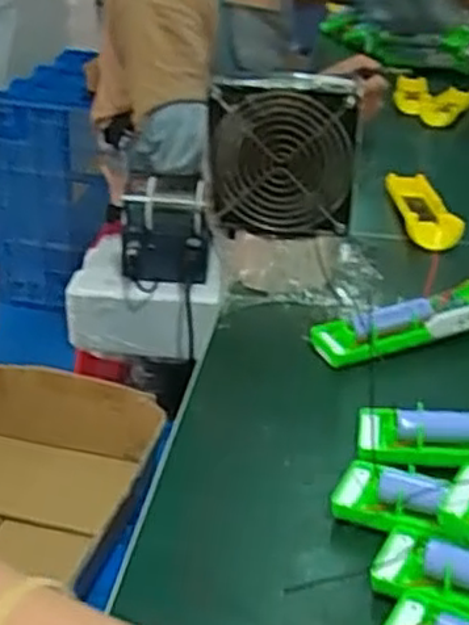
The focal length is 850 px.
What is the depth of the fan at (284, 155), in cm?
68.9
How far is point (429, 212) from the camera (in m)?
0.866
